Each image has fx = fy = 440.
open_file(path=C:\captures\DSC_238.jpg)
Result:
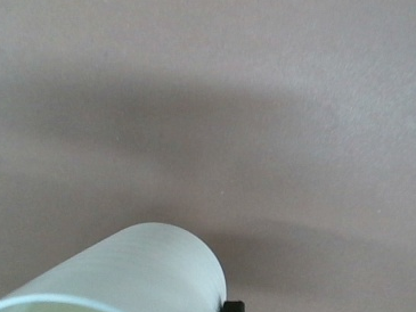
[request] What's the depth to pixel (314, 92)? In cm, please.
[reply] 21 centimeters
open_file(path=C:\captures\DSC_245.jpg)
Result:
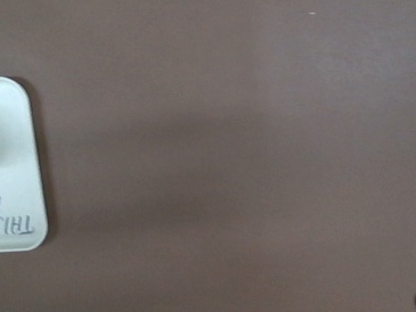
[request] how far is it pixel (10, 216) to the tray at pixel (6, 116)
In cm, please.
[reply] 13 centimeters
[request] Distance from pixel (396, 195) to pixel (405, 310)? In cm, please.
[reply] 15 centimeters
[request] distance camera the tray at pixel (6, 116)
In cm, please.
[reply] 57 centimeters
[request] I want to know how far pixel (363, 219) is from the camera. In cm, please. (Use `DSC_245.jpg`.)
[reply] 53 centimeters
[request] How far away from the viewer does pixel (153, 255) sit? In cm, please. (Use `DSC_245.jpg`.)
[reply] 57 centimeters
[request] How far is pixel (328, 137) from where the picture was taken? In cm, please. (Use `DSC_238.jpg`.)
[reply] 22 centimeters
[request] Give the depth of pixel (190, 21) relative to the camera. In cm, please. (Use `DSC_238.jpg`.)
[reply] 22 centimeters
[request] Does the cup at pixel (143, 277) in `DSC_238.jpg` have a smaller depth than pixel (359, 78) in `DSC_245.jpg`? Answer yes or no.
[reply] yes
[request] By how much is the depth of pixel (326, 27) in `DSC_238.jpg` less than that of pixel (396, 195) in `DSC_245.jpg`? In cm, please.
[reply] 31 centimeters
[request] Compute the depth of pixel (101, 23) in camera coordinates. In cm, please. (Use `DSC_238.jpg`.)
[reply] 22 centimeters
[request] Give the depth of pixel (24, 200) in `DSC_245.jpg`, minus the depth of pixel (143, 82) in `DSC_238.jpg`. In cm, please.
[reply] 36 centimeters
